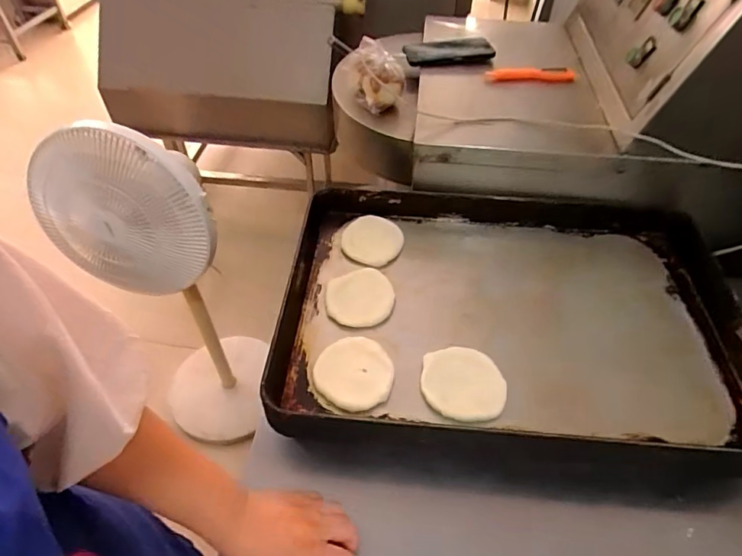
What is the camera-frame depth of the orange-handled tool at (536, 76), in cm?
88.5
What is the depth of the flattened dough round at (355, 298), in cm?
68.6
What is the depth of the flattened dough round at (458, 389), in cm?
59.5
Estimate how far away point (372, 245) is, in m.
0.762
